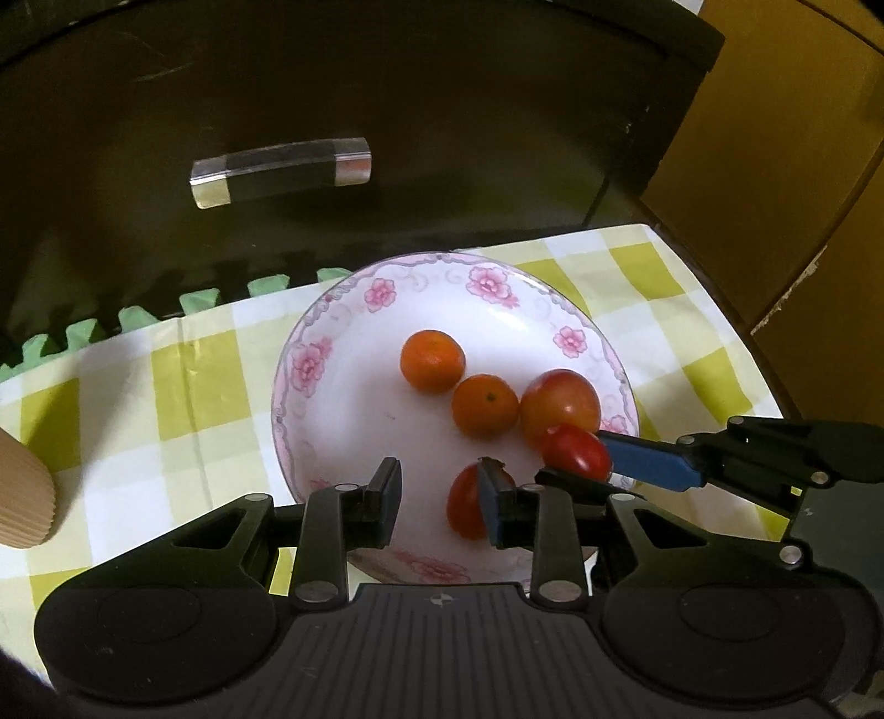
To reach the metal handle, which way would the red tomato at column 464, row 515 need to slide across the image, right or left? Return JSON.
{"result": "left"}
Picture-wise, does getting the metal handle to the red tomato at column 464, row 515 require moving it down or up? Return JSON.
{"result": "down"}
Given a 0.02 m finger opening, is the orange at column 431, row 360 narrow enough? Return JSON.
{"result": false}
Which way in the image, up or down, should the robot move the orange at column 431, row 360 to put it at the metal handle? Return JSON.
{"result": "up"}
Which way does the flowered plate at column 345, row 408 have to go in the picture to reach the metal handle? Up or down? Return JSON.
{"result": "up"}
